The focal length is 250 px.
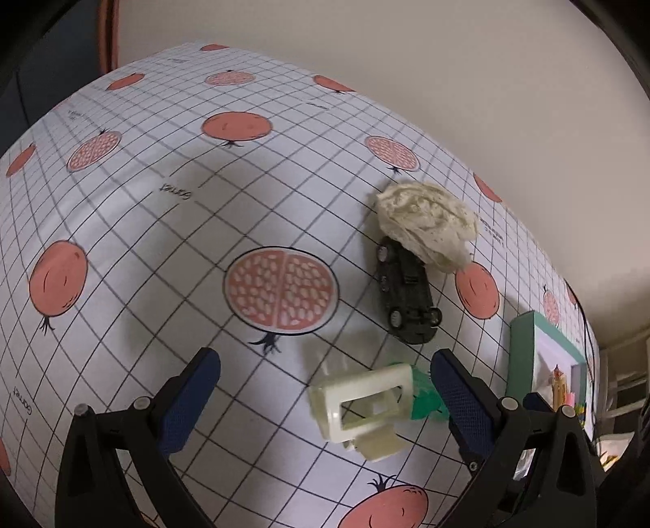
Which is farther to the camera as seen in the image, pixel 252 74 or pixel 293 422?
pixel 252 74

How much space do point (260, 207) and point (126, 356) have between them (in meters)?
0.14

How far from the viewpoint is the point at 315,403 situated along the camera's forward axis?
0.423 feet

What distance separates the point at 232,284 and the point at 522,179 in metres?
0.43

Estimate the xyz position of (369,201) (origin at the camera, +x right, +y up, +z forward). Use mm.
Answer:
(40, 68, 208)

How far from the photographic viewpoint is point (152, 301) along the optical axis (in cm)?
12.4

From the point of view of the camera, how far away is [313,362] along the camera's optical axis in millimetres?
140

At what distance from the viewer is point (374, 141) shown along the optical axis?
10.08 inches

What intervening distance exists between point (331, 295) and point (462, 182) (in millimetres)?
264

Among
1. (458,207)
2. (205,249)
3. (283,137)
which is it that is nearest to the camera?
(205,249)

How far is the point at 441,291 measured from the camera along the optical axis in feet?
0.63

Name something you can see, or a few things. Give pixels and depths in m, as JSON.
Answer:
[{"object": "tablecloth", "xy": [163, 244], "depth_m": 0.139}, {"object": "black car", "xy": [406, 293], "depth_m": 0.149}, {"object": "cream clip", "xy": [364, 406], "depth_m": 0.137}]

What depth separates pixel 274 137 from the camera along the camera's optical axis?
0.21 meters

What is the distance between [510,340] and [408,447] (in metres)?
0.16

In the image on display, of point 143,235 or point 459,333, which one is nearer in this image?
point 143,235

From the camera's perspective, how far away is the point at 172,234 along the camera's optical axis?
0.473 ft

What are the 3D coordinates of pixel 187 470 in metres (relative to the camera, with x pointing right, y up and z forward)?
(-0.075, -0.105, 0.092)

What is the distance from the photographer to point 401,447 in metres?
0.10
